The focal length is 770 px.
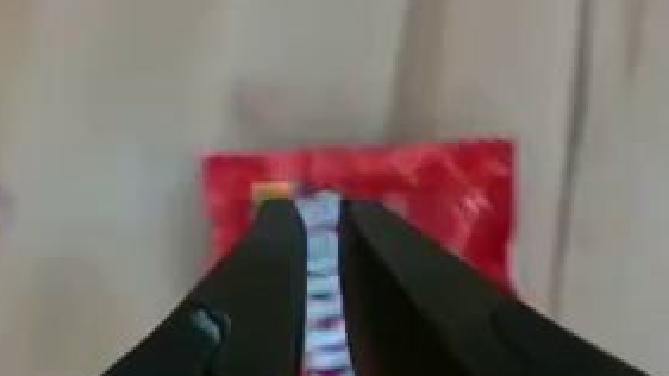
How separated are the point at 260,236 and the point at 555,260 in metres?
0.115

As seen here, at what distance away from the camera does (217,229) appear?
0.173 meters

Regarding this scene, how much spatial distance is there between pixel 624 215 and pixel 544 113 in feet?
0.102

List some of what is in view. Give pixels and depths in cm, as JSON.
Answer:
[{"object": "single red packet", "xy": [451, 191], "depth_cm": 17.8}]

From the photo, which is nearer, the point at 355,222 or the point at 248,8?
the point at 355,222

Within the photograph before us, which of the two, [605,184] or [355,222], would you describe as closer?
[355,222]

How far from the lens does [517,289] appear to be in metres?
0.189

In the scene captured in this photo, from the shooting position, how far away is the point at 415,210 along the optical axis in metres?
0.176

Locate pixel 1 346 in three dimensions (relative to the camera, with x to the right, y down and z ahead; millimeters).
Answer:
(-74, 35, 170)

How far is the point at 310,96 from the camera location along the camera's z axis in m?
0.183

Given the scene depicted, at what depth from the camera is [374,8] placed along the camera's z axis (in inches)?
7.35

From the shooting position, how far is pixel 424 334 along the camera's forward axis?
0.253ft

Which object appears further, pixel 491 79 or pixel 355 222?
pixel 491 79

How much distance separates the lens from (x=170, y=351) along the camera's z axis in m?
0.066

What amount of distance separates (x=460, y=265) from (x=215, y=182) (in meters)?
0.096

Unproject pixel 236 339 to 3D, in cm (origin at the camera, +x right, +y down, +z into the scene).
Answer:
(-0.9, 1.3, 6.8)

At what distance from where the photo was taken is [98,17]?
17.6cm

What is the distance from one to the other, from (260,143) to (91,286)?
50 mm
